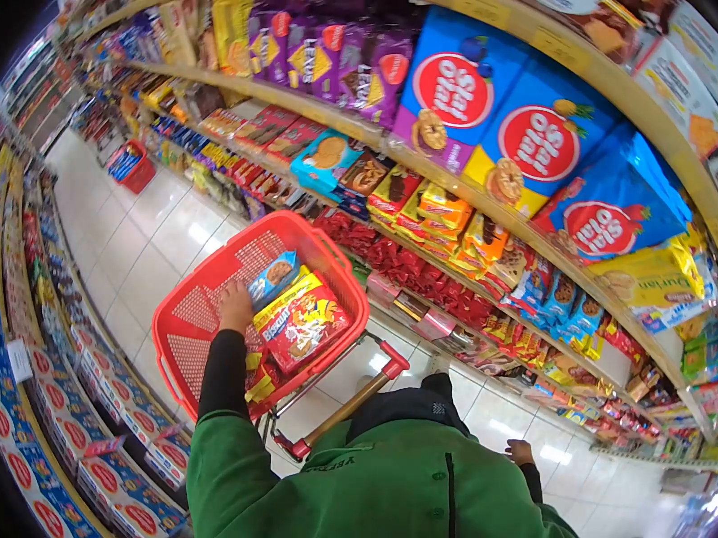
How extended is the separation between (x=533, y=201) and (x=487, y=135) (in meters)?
0.106

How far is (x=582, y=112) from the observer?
0.178 metres

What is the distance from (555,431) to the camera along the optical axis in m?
1.019

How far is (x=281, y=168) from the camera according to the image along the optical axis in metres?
0.593

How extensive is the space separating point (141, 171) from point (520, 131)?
5.748 feet

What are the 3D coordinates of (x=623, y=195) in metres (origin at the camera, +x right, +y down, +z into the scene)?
(0.246, -0.071, 0.160)

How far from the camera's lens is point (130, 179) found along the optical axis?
114.8cm

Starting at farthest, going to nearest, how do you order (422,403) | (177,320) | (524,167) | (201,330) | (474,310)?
(474,310), (201,330), (177,320), (422,403), (524,167)

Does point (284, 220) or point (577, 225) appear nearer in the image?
point (577, 225)

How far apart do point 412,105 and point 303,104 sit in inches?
7.66

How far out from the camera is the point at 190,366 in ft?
1.512

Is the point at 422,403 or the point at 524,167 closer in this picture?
the point at 524,167

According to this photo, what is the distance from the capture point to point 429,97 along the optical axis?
0.916 feet

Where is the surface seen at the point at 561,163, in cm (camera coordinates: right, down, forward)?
(22.8, -12.2, 23.4)

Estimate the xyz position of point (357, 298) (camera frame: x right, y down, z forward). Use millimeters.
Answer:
(-2, 47, 441)

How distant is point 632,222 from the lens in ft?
0.569

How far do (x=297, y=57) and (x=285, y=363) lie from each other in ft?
1.668

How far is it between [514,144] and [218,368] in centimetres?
47.9

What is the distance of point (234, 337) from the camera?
388 mm

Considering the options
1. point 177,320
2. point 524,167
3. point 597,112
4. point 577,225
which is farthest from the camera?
point 177,320

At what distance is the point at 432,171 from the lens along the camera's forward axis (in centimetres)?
36.4

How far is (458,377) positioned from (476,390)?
0.131 m
